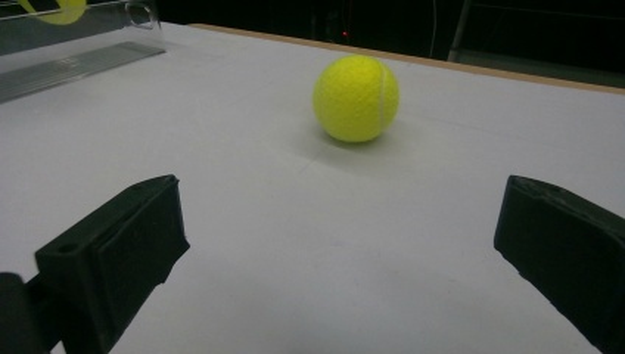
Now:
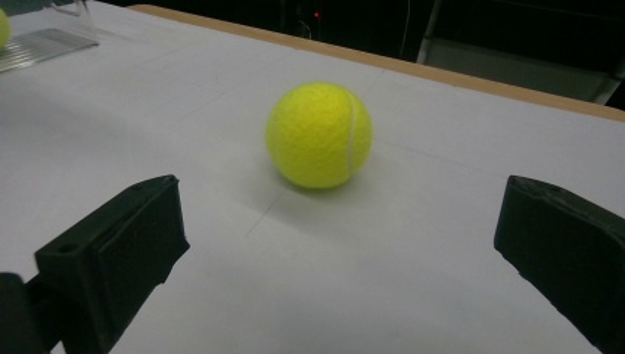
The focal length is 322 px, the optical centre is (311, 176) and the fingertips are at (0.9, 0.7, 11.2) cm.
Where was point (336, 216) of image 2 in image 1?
[371, 161]
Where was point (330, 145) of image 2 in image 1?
[366, 99]
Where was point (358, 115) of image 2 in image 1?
[388, 77]
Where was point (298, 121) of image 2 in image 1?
[340, 81]
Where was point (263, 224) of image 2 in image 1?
[312, 167]
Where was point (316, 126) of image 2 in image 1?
[354, 84]
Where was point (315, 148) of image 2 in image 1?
[353, 102]
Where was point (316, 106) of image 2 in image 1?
[354, 70]
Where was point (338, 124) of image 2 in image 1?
[372, 82]
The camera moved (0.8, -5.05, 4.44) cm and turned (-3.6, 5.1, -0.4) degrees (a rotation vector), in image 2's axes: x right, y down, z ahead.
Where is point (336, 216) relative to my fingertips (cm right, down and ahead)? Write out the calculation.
Same point in image 1: (371, 161)
Lens distortion: small
Corrected for the turn = (371, 161) rotated by (3.6, -5.1, 0.4) degrees = (342, 141)
Disparity in y = 141 − 216 = -75 px
Pixels from centre = 141 − 176 = -35 px
Depth = (focal length × move down − pixels from centre × move ahead) / disparity = (322 × (-5.05) − (-35) × 4.44) / (-75) = (-1626.1 − (-155.4)) / (-75) = -1470.7 / (-75) = 19.6 cm
Right of the camera = (x − centre x) × depth / focal length = (336 − 311) × 19.6 / 322 = 1.5 cm
Down from the camera = (y − centre y) × depth / focal length = (216 − 176) × 19.6 / 322 = 2.4 cm
From the fingertips = (right, down, depth) − fingertips = (1.5, 2.4, 19.6) − (0.9, 0.7, 11.2) = (0.6, 1.7, 8.4) cm
Between the fingers? no
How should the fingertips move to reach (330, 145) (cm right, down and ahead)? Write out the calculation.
Same point in image 1: (366, 99)
Lens distortion: small
Corrected for the turn = (366, 99) rotated by (3.6, -5.1, 0.4) degrees = (338, 79)
Disparity in y = 79 − 145 = -66 px
Pixels from centre = 79 − 176 = -97 px
Depth = (focal length × move down − pixels from centre × move ahead) / disparity = (322 × (-5.05) − (-97) × 4.44) / (-66) = (-1626.1 − (-430.68)) / (-66) = -1195.42 / (-66) = 18.1 cm
Right of the camera = (x − centre x) × depth / focal length = (330 − 311) × 18.1 / 322 = 1.1 cm
Down from the camera = (y − centre y) × depth / focal length = (145 − 176) × 18.1 / 322 = -1.7 cm
From the fingertips = (right, down, depth) − fingertips = (1.1, -1.7, 18.1) − (0.9, 0.7, 11.2) = (0.2, -2.4, 6.9) cm
Between the fingers? no
